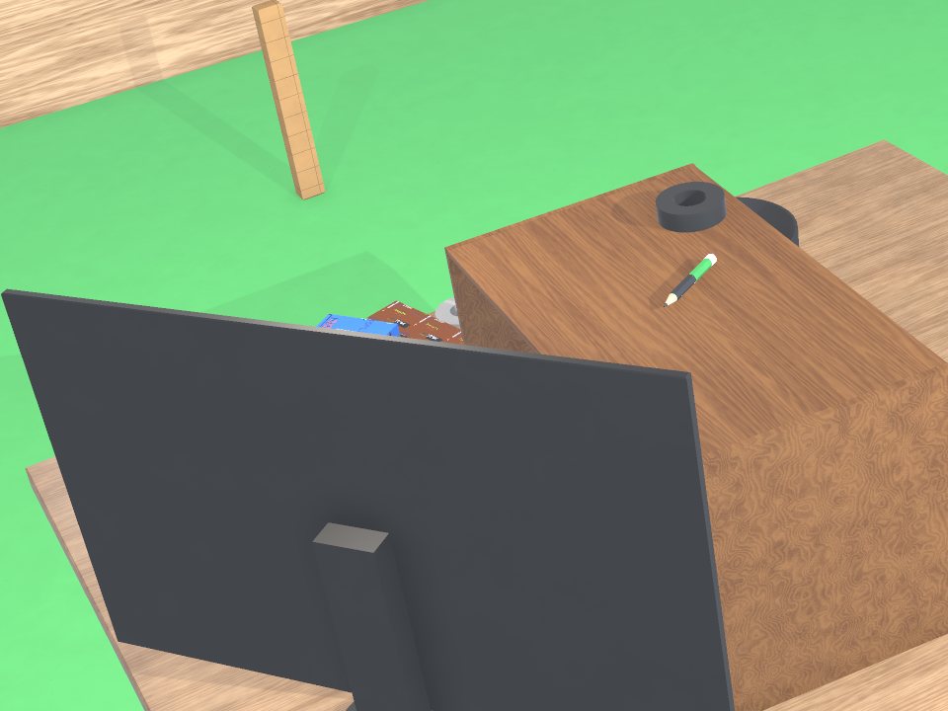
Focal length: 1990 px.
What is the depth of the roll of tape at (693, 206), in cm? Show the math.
Real size ~ 6.3 cm
Endpoints: (657, 211), (725, 202)
Size in the image = sqrt((725 - 657)**2 + (211 - 202)**2) = 69 px
Depth = focal length * real size / size in the image = 1990 * 6.3 / 69 = 181.7 cm
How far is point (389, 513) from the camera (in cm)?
151.5
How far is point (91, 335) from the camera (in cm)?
155.9
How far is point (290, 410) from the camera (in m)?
1.502
